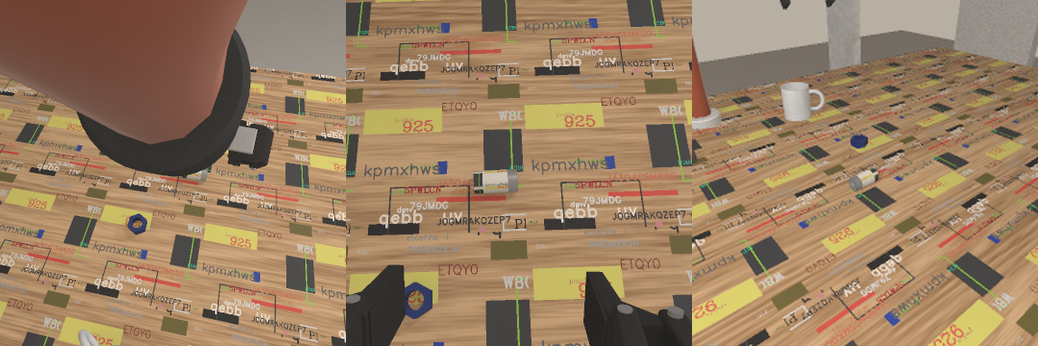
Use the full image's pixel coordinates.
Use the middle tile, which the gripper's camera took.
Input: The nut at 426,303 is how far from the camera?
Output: 402 mm
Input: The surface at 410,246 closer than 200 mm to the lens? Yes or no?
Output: no
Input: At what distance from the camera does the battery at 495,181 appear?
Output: 436 mm
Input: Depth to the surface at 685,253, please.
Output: 442 mm
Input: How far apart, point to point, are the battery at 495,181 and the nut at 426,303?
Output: 148 mm
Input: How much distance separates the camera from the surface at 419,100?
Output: 494 mm
